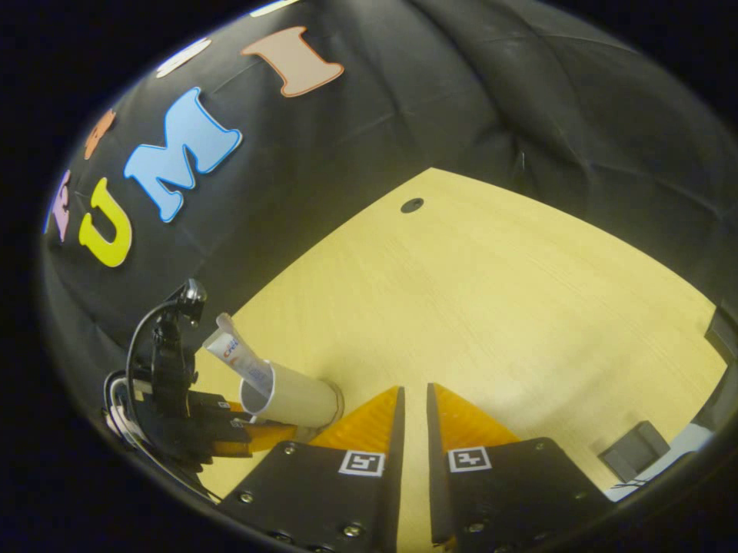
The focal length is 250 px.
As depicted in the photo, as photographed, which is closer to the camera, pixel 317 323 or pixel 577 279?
pixel 577 279

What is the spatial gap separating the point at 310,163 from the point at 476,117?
42.0cm

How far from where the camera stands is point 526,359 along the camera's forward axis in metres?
0.193

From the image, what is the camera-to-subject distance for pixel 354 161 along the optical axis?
56.0cm

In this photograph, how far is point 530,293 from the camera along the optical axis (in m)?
0.236

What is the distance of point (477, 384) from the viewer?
206mm

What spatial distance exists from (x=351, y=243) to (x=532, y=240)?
1.219 feet

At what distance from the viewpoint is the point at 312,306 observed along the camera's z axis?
478 mm

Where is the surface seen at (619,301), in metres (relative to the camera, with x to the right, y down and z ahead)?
(0.248, 0.020, 0.158)

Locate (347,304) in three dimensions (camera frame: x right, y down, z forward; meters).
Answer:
(-0.037, 0.052, 0.418)

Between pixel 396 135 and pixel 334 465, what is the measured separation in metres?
0.667

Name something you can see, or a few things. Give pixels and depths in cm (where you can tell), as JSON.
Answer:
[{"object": "toothpaste", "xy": [237, 355]}, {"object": "dark block", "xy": [632, 450]}, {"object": "wooden tabletop", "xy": [516, 308], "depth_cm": 23.6}]

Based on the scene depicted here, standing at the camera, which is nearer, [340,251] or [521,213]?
[521,213]

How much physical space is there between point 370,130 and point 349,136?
52 mm

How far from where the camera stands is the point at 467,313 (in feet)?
0.889

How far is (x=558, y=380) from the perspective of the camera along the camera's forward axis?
0.518 ft

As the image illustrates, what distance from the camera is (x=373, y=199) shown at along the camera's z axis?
63.8 centimetres
